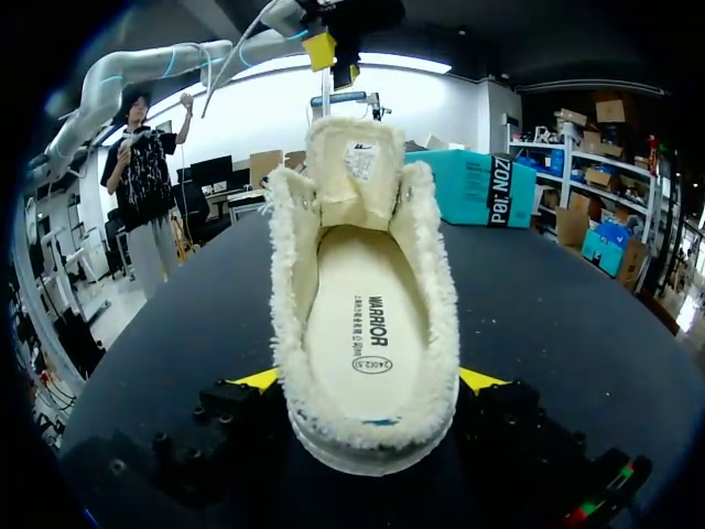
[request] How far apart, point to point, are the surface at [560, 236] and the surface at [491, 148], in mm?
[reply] 3011 mm
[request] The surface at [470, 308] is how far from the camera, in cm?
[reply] 17.7 cm
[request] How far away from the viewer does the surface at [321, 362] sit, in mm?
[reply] 95 mm
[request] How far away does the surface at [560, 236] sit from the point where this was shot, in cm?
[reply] 109.7 cm
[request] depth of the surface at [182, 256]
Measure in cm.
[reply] 204.7 cm
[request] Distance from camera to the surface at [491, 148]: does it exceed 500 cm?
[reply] no
